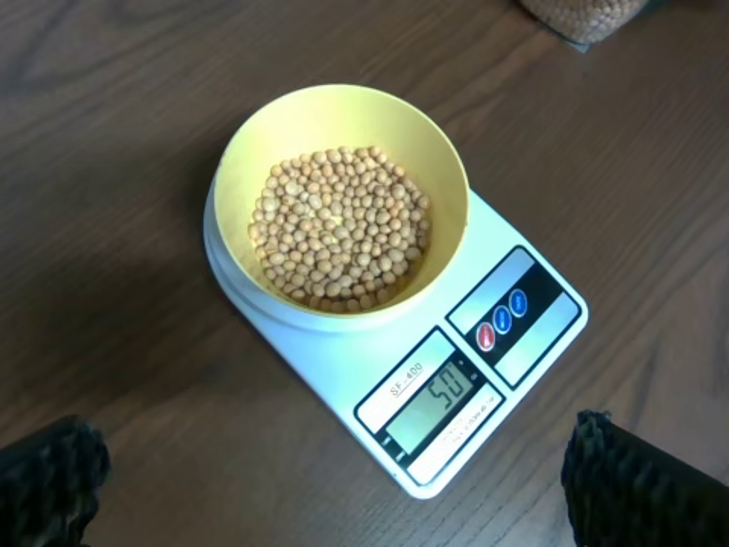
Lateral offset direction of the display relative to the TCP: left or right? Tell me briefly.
Easy: right.
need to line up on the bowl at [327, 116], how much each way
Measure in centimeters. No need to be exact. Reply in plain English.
1 cm to the left and 3 cm up in the gripper's frame.
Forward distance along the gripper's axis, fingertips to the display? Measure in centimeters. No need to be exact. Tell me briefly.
Still 15 cm.
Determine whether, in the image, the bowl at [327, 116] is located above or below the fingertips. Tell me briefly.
In the image, the bowl at [327, 116] is above the fingertips.
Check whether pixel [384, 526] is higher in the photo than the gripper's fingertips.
No.
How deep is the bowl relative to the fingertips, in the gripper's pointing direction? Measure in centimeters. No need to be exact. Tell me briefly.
Something like 21 cm.
